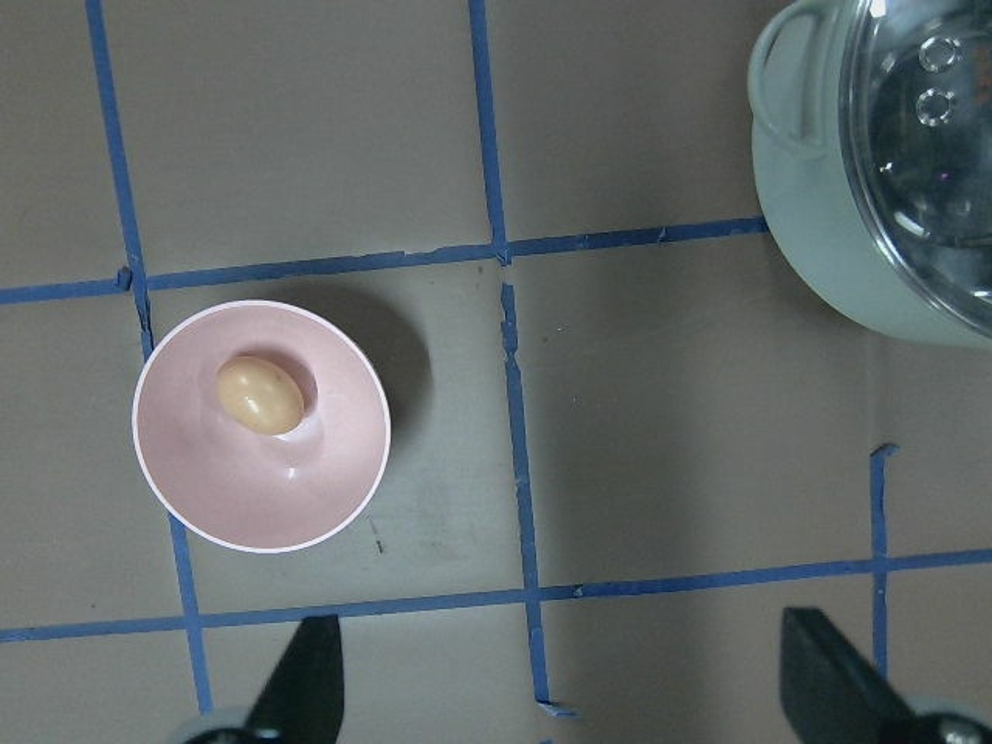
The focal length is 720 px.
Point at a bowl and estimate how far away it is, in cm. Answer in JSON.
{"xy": [310, 495], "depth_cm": 46.7}
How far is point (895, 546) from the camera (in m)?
0.491
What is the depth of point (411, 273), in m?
0.470
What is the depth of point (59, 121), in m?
0.458
